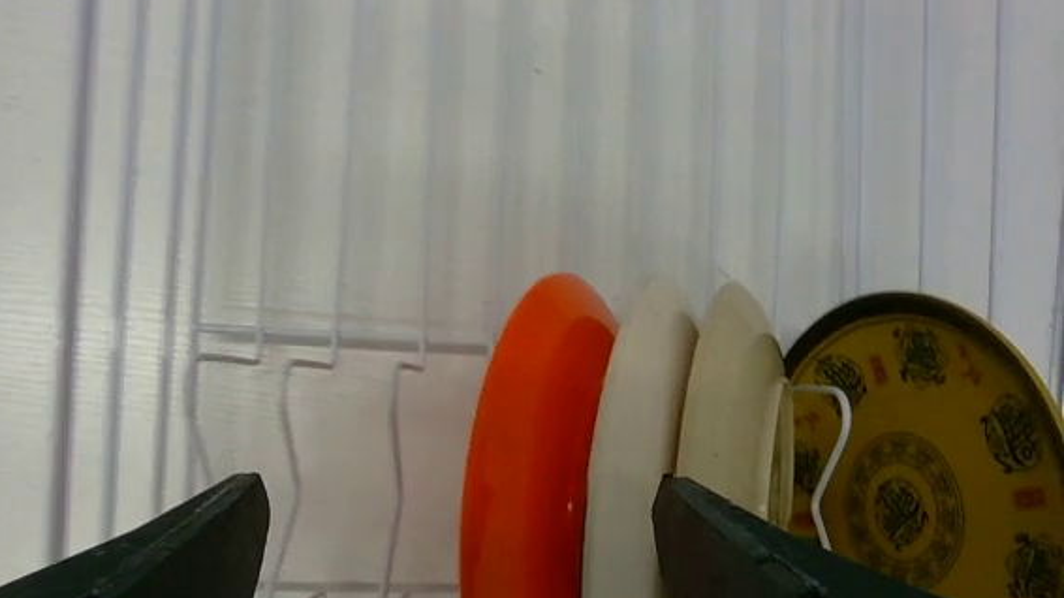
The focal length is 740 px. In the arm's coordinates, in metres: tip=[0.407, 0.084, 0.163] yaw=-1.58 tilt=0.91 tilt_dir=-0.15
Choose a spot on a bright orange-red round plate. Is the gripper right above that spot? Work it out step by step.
Bright orange-red round plate: pixel (529, 504)
Spot straight below the gripper: (394, 455)
Gap right in the picture ~ 0.023 m
Gap up in the picture ~ -0.007 m
Picture right, in the arm's axes = (cos(yaw), sin(yaw)) = (cos(-1.58), sin(-1.58)) = (-0.009, -1.000)
Picture up, in the arm's axes = (-sin(yaw), cos(yaw)) = (1.000, -0.009)
Move = gap right * picture right + gap up * picture up = 0.023 * (-0.009, -1.000) + (-0.007) * (1.000, -0.009) = (-0.007, -0.023) m
Goal = tip + move = (0.407, 0.084) + (-0.007, -0.023) = (0.400, 0.061) m
Length of the move = sqrt((-0.007)**2 + (-0.023)**2) = 0.024 m
Lined up (within 0.02 m)? 0.024 >= 0.02, so no
